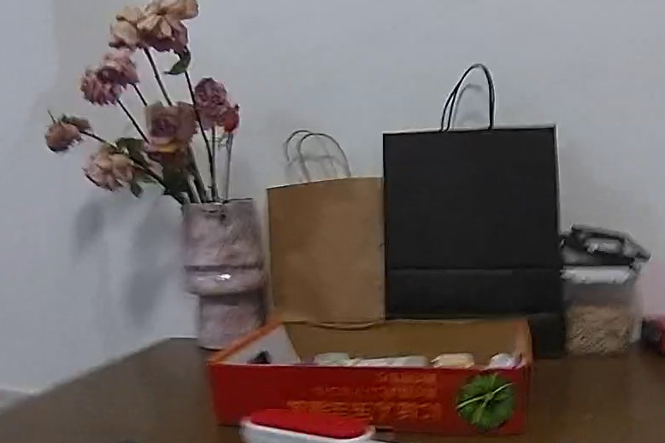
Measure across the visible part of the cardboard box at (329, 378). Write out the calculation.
Real span ≈ 32.7 cm
Opposite edges: (209, 380), (530, 376)
Apparent span = √((530 − 209)² + (380 − 376)²) = 321 px
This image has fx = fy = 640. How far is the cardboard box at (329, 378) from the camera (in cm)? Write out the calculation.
Distance from the camera = focal length × real span / apparent span = 640 × 32.7 / 321 = 65.2 cm
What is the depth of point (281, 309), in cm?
103.8
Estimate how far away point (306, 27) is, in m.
1.012
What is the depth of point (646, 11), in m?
0.850
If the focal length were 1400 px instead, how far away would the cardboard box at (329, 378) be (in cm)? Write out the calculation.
Distance from the camera = focal length × real span / apparent span = 1400 × 32.7 / 321 = 142.6 cm
